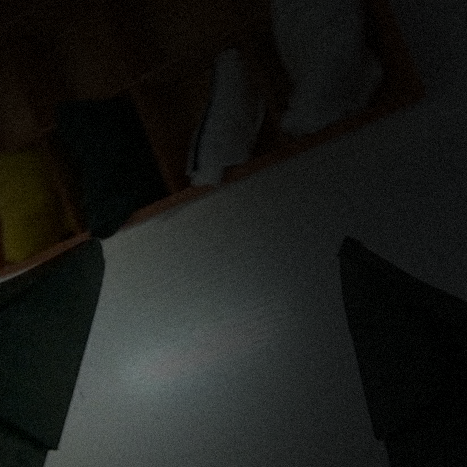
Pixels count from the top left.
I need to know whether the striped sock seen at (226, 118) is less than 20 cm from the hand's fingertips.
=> yes
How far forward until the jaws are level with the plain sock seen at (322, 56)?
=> 16.2 cm
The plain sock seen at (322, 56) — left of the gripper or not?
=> no
